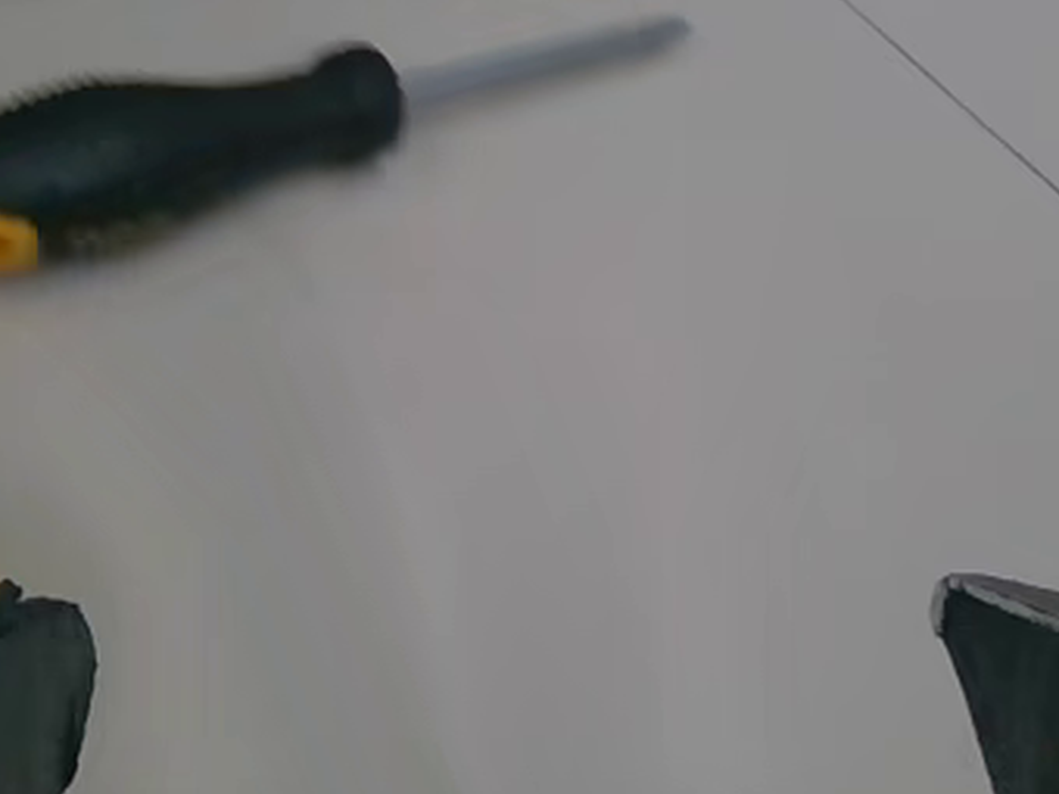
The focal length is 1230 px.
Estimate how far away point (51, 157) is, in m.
0.182
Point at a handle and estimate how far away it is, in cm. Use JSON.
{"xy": [73, 175], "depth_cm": 18.4}
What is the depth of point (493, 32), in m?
0.232
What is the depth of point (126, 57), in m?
0.210
